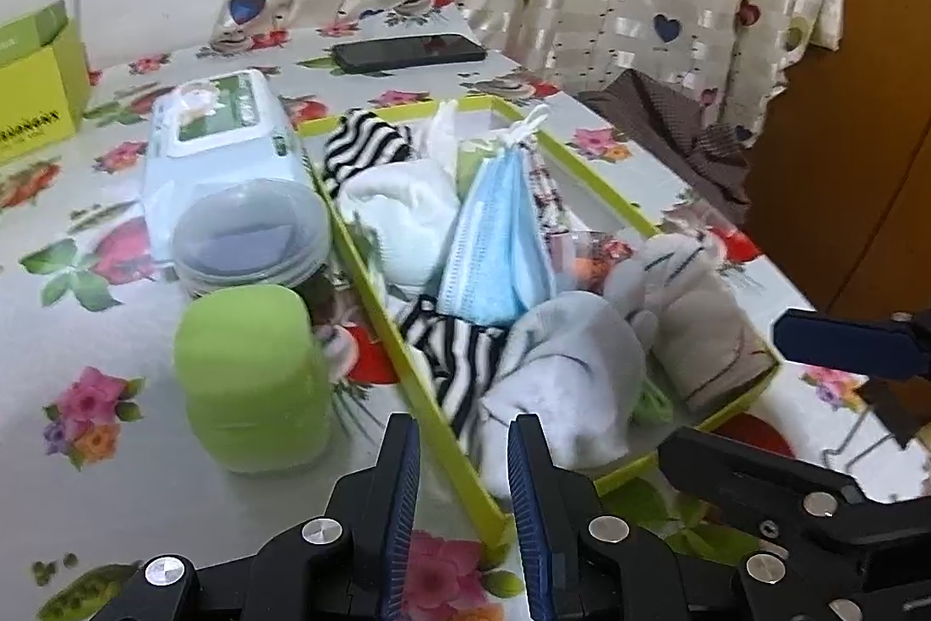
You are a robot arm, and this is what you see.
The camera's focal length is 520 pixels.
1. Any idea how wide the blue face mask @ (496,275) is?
4.1 cm
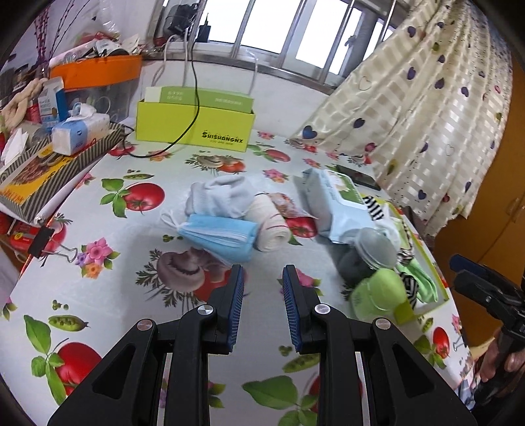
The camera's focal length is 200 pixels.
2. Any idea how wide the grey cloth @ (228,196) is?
4.6 cm
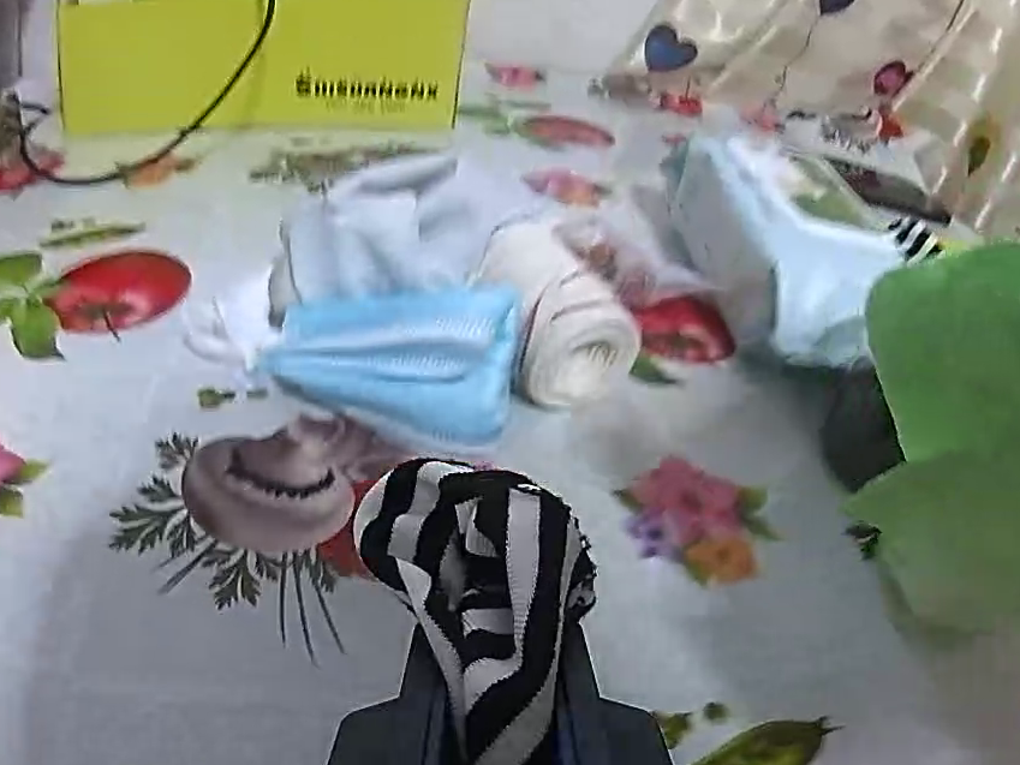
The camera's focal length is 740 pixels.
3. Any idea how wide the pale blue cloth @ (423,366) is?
4.8 cm
